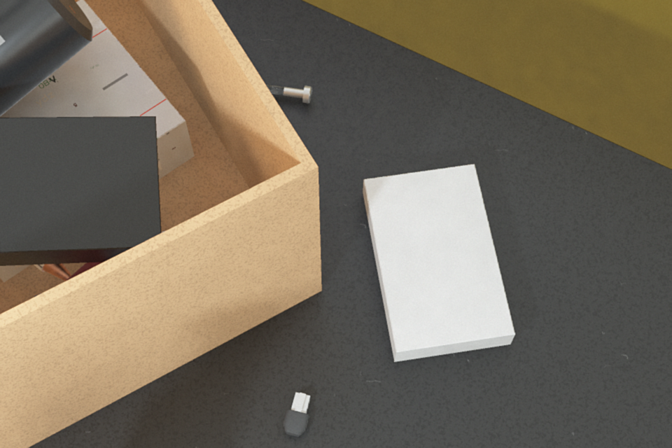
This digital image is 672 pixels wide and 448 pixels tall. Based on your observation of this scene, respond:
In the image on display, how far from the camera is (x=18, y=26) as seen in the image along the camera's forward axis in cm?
79.0

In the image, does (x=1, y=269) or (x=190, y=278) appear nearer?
(x=190, y=278)

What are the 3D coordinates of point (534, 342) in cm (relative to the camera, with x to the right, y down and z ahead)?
(16.1, 9.6, 86.4)

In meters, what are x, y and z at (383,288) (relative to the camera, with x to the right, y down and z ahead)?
(0.038, 0.053, 0.864)

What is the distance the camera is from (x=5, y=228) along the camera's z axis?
29.49 inches

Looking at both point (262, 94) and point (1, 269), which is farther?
point (1, 269)

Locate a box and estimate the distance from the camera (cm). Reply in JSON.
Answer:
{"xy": [437, 263], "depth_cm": 86.4}

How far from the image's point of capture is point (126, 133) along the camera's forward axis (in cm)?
78.7

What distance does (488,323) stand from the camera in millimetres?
843

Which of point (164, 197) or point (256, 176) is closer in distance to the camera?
point (256, 176)

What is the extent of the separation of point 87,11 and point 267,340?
326mm

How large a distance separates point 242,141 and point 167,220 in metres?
0.114

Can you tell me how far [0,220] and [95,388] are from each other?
146mm

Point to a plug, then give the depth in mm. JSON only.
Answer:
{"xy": [297, 415], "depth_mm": 826}

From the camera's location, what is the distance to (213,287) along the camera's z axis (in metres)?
0.756

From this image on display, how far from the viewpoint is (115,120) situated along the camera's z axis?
0.788 m

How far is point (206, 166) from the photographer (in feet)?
3.043

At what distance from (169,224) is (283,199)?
0.772 ft

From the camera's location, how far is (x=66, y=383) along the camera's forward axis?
0.762 m
